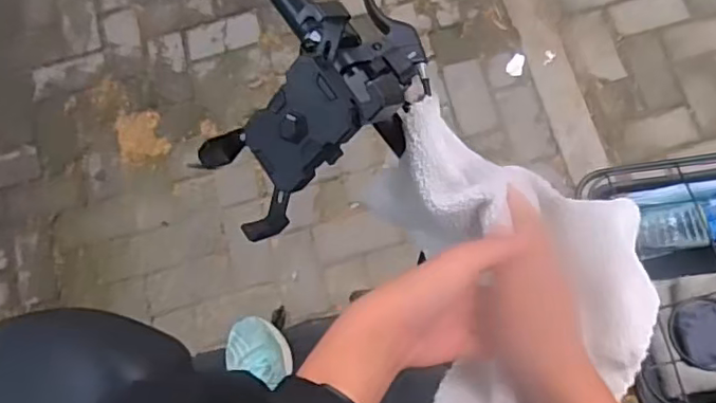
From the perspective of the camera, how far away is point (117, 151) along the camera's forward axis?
1.644m

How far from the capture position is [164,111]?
5.421ft

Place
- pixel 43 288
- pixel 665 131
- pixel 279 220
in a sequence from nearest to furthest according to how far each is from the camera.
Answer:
pixel 279 220, pixel 665 131, pixel 43 288

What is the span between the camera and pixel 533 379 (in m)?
0.444

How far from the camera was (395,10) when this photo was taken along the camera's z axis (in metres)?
1.611

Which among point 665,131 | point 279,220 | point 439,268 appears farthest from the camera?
point 665,131

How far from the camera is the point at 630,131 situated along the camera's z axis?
4.780 ft

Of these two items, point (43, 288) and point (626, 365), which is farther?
point (43, 288)

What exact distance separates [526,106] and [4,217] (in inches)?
51.42

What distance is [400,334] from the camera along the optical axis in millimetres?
401

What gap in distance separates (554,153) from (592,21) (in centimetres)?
37.3

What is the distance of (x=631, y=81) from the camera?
1489mm

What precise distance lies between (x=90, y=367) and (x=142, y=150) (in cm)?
91.8

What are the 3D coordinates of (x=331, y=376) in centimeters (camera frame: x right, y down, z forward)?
(-1.4, 10.0, 37.1)

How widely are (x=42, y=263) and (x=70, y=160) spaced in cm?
26.0

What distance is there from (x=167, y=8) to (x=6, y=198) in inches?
24.35

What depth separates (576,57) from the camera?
152.4cm

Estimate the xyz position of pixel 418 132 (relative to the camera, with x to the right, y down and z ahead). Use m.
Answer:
(0.048, -0.054, 0.498)

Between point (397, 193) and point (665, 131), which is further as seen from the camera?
point (665, 131)

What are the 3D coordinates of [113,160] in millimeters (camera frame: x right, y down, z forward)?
(-603, -105, 1641)

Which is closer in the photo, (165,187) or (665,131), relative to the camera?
(665,131)

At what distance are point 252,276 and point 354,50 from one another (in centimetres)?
105.6

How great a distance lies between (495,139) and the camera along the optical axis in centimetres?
151.4
